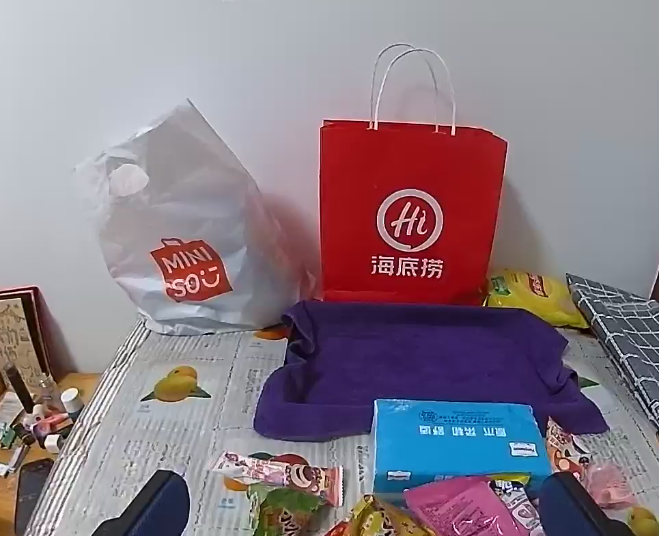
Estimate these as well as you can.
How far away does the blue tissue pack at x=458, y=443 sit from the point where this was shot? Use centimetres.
31.3 centimetres.
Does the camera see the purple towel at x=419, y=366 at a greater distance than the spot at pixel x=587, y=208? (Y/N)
N.
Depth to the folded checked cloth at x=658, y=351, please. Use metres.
0.494 metres.
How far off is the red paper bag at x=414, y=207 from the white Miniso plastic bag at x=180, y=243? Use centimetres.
29.0 centimetres.
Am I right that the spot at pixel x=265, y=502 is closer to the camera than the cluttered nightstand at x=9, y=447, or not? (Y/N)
Y.
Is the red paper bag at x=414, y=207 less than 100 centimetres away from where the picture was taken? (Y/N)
Y.
